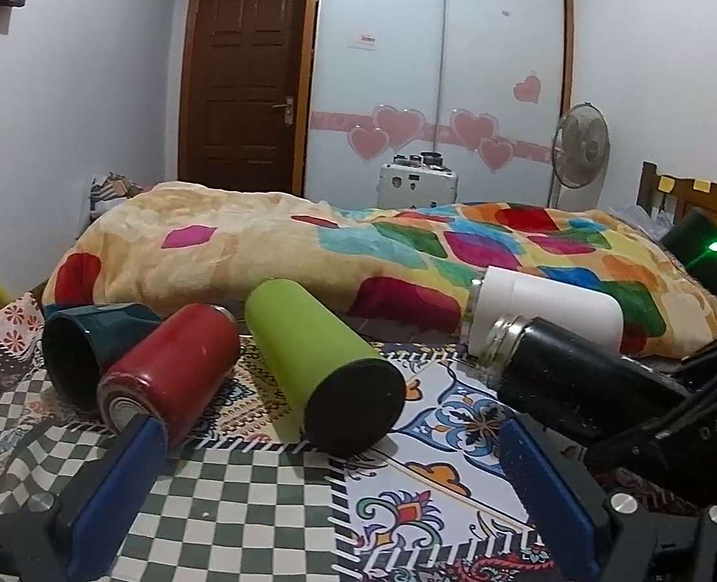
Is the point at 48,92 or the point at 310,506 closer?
the point at 310,506

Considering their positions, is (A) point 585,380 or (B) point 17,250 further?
(B) point 17,250

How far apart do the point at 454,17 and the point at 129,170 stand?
205.4 centimetres

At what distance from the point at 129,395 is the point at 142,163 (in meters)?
2.49

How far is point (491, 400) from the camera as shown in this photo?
0.29 meters

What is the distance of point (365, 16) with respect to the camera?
70.61 inches

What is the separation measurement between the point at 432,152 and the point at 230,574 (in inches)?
86.02

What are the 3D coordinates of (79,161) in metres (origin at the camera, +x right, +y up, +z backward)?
(-1.279, 0.618, -1.455)

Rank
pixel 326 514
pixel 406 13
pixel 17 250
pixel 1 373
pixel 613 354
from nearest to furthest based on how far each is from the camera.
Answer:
pixel 326 514 → pixel 613 354 → pixel 1 373 → pixel 17 250 → pixel 406 13

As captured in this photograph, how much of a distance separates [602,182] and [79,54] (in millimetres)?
2610

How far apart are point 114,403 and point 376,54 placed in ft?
7.12

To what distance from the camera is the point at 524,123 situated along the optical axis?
2023mm

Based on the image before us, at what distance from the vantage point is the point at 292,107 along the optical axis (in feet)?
8.16

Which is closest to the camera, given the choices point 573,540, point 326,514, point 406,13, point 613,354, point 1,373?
point 573,540

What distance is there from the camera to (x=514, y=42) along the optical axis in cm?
184.7

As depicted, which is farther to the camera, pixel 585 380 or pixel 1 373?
pixel 1 373

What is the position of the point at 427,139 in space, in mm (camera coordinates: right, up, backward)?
(385, 826, -2056)

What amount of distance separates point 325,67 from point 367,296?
1.80 meters

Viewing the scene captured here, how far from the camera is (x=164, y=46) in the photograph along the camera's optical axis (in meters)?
2.13

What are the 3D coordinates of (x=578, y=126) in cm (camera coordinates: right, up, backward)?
(103.7, 76.9, -155.1)

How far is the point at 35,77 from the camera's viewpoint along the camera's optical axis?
98.6 cm

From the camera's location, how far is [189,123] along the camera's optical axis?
247.0cm

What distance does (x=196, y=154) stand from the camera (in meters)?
2.56
